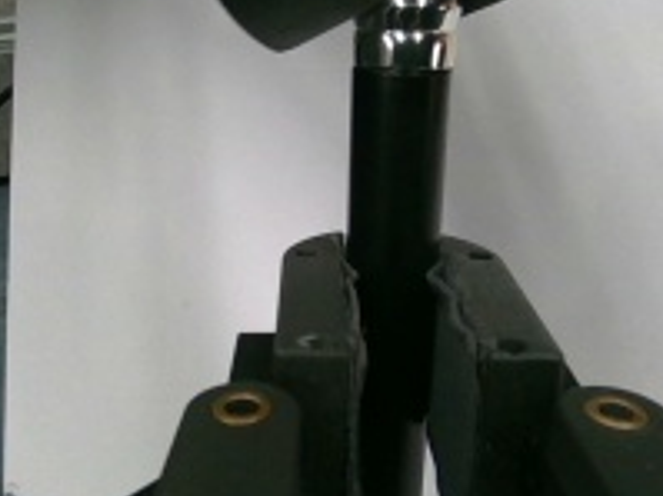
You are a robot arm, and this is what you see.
The image puts point (x=661, y=301) at a depth of 18.2 cm.
From point (x=431, y=424) to point (x=661, y=301) it is 11.8 cm.
From the look of it, point (x=431, y=424) is 8.8 cm from the camera.
Depth-wise, of point (x=71, y=421) and point (x=654, y=214), the nearer is point (x=71, y=421).
